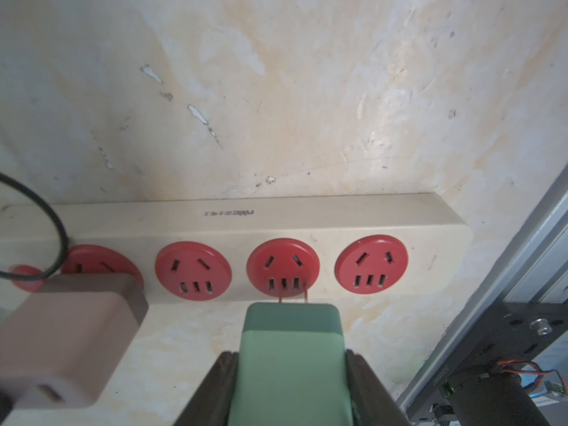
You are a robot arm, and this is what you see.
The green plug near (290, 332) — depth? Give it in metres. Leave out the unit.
0.086

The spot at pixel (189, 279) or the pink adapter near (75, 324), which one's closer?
pink adapter near (75, 324)

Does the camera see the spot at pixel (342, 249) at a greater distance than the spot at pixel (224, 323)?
No.

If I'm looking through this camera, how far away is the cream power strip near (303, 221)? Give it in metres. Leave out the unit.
0.110

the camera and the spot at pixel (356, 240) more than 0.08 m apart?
Yes.

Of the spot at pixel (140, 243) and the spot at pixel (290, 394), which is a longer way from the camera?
spot at pixel (140, 243)

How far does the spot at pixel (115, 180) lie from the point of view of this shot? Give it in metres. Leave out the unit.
0.120

